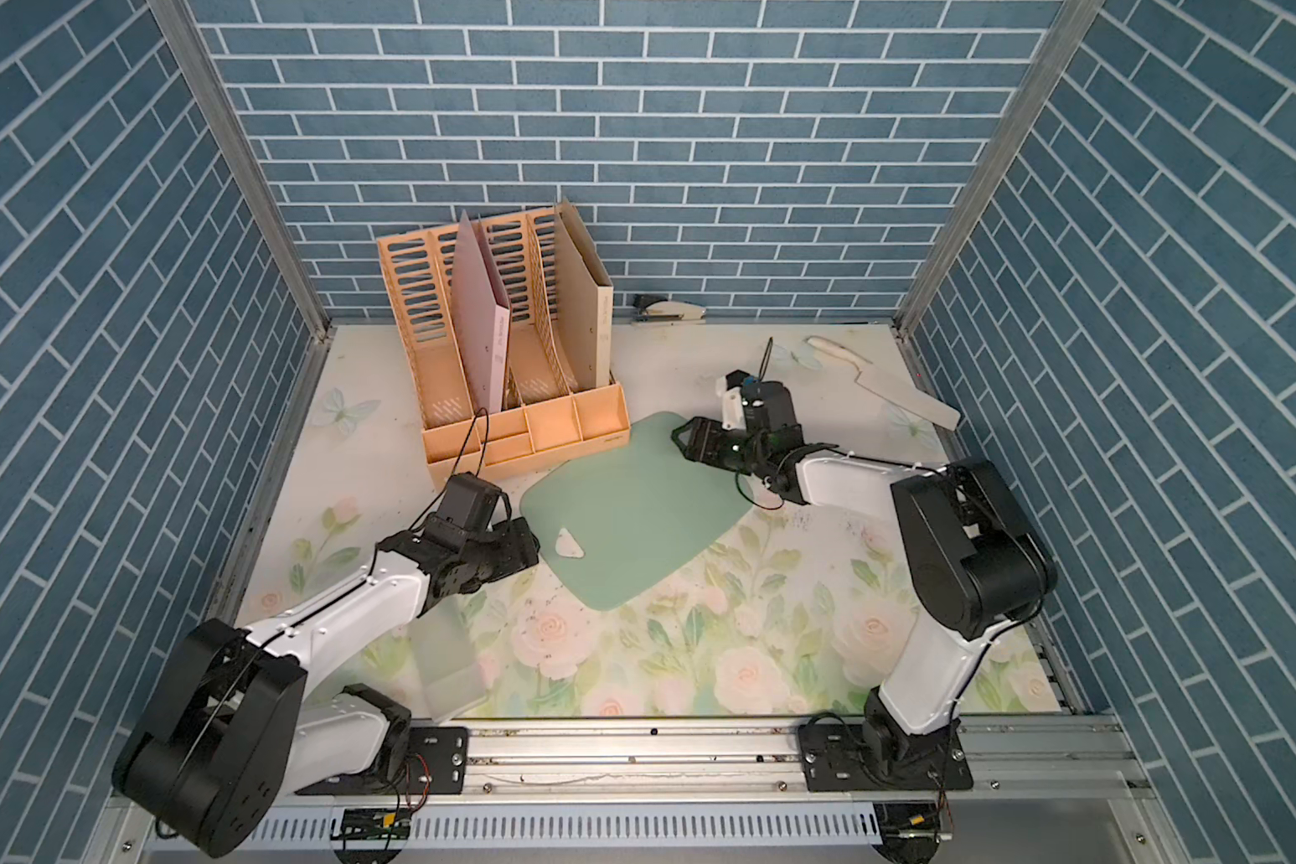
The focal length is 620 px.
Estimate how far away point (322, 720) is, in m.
0.565
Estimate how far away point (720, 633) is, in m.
0.857
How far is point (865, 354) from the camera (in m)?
1.193
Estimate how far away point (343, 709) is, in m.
0.610
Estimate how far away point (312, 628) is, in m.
0.487
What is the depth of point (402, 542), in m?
0.647
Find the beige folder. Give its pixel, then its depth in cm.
(585, 327), 94.6 cm
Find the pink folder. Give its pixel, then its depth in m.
(479, 297), 0.893 m
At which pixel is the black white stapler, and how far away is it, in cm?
(678, 313), 124.8 cm
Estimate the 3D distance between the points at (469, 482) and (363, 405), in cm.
48.3
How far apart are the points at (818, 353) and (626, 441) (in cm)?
44.2
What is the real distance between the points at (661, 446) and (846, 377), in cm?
39.1
